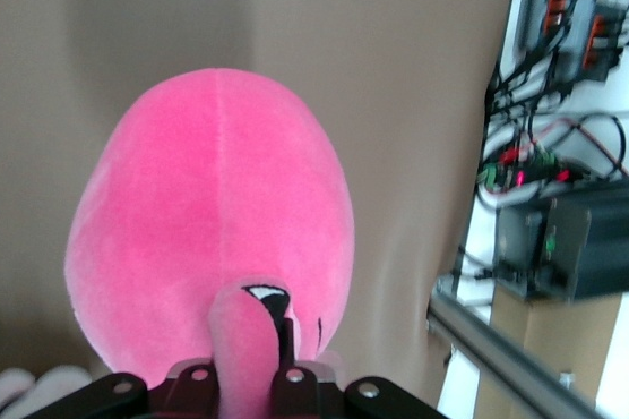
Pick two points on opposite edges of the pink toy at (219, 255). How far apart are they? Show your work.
True size ~ 11.4 cm
Endpoints: (89, 182), (338, 322)
Apparent size = sqrt((338 - 89)**2 + (322 - 182)**2) = 286 px
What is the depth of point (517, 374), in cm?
44.6
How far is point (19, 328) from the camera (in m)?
0.463
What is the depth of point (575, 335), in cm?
63.5
